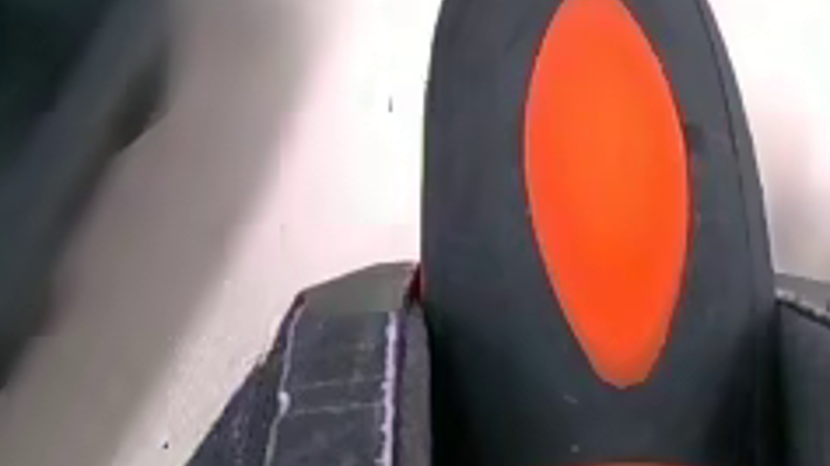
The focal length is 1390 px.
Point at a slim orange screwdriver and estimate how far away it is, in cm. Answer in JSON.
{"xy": [593, 247], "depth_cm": 9.0}
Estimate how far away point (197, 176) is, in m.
0.192
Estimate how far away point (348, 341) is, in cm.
8.1
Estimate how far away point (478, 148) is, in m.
0.095
